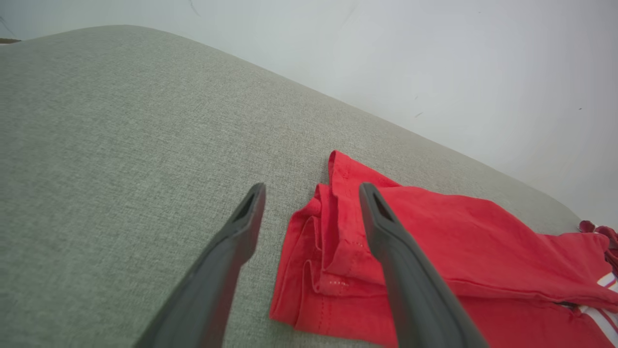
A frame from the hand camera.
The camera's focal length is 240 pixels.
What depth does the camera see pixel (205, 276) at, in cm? 6.4 cm
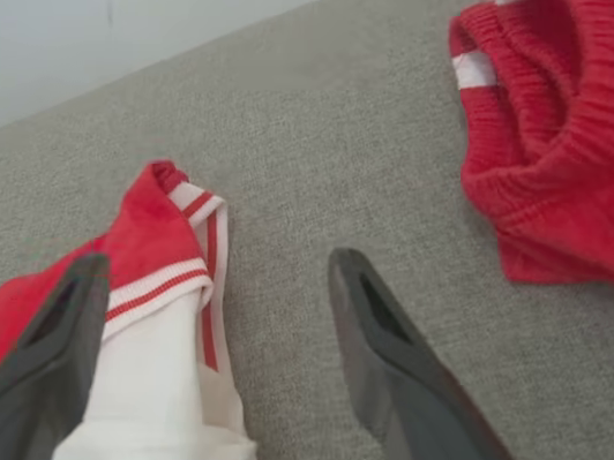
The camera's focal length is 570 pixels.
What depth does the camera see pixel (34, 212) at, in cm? 24.7 cm
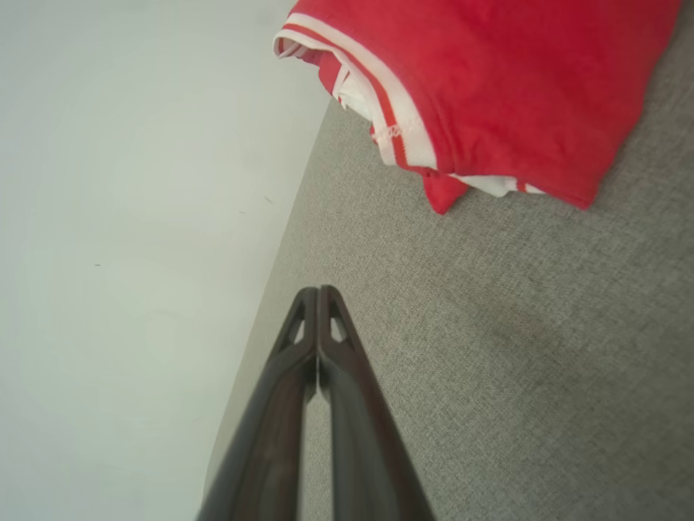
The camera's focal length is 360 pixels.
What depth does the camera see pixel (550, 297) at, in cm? 13.2 cm
